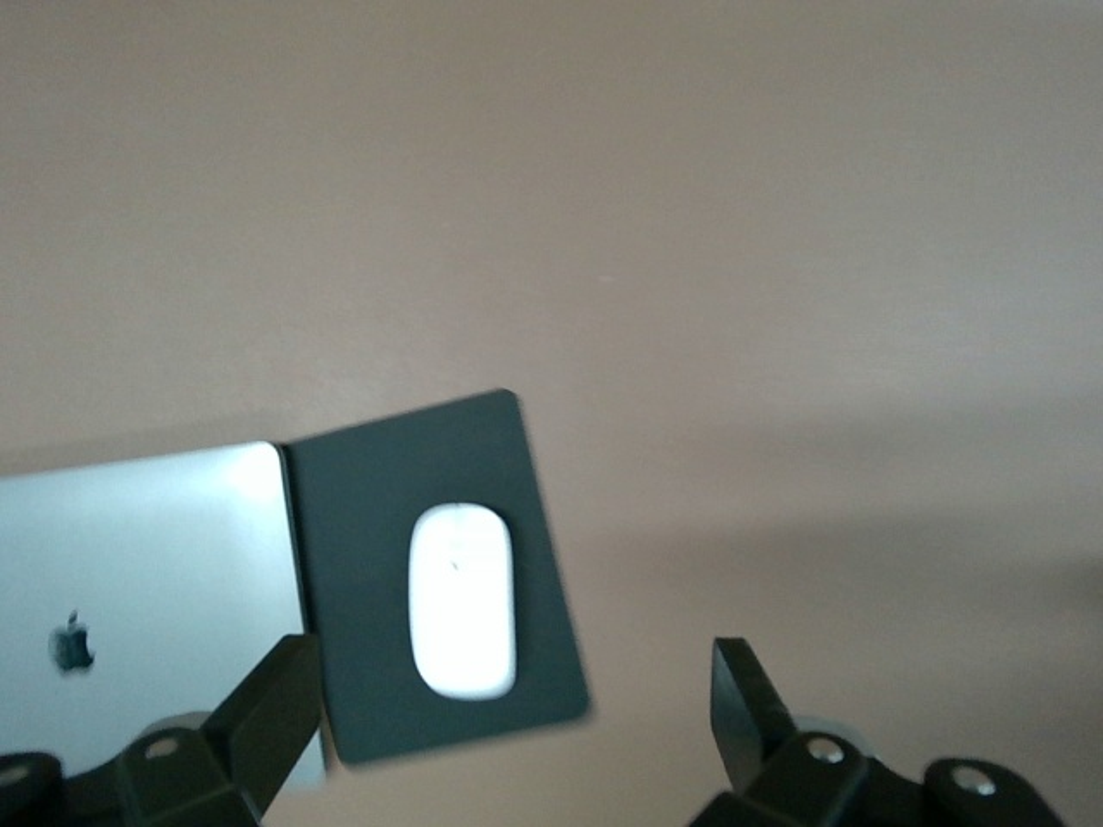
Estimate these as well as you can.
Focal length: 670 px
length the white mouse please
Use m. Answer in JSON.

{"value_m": 0.118}

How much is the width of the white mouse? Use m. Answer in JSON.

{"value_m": 0.060}

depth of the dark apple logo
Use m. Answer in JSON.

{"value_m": 0.411}

